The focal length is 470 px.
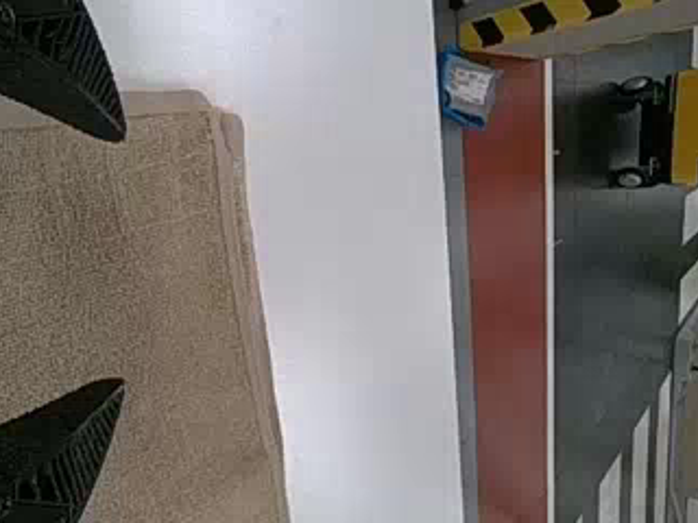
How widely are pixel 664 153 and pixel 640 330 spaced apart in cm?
186.5

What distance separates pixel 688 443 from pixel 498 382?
557.0 cm

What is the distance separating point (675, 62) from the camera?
4.610 metres

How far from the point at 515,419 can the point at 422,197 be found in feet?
8.531

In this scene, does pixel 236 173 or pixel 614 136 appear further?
pixel 614 136

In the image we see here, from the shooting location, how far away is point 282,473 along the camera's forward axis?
1.053 ft

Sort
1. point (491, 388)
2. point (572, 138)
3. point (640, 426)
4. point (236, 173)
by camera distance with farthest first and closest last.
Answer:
point (640, 426)
point (572, 138)
point (491, 388)
point (236, 173)

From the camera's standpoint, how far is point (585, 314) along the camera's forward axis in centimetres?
338.9

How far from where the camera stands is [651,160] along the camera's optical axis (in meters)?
3.353

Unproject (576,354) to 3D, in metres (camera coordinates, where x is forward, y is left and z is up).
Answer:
(3.325, -1.538, -0.631)

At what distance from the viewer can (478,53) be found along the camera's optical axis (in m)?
2.093

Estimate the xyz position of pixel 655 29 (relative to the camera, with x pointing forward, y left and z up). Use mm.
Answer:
(1944, -1204, 918)

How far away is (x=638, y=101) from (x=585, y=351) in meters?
1.815

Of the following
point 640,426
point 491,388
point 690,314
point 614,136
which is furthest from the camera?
point 690,314

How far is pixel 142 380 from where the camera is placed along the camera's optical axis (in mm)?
243

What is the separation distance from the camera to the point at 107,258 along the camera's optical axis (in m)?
0.226

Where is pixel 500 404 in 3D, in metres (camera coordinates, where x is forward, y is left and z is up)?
(2.527, -0.784, -0.746)

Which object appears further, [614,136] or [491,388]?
[614,136]

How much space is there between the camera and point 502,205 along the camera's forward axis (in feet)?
7.788

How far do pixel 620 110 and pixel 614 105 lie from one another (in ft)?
0.524

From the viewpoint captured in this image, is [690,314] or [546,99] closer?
[546,99]

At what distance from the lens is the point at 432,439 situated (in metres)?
0.460

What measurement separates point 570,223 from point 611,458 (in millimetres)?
2276
